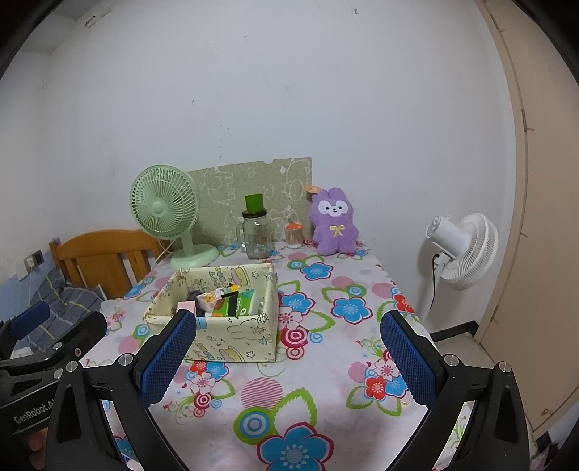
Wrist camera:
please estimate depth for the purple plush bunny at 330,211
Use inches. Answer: 25.7 in.
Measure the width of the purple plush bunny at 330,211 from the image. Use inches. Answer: 4.7 in.
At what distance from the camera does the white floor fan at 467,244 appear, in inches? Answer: 22.7 in.
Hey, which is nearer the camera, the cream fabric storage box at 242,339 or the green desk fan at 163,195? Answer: The cream fabric storage box.
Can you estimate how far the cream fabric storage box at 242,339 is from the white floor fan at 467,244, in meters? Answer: 0.747 m.
